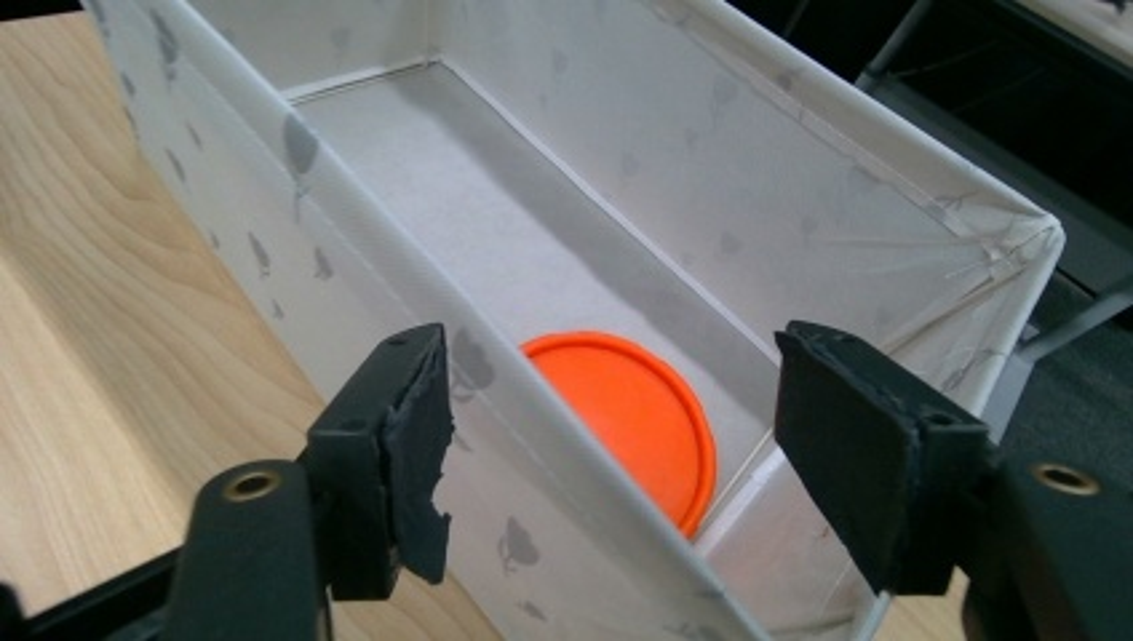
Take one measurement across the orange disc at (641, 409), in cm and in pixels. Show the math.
True span: about 12.0 cm
Edge pixels: (574, 334), (712, 490)
Span in pixels = sqrt((712 - 574)^2 + (490 - 334)^2) = 208 px
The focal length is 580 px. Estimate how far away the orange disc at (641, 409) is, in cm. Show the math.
Distance = focal length * true span / span in pixels = 580 * 12.0 / 208 = 33.5 cm
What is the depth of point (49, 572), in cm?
26.1
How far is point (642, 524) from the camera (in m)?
0.14
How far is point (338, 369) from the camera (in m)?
0.28
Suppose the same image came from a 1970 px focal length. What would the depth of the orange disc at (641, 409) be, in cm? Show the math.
Distance = focal length * true span / span in pixels = 1970 * 12.0 / 208 = 113.7 cm
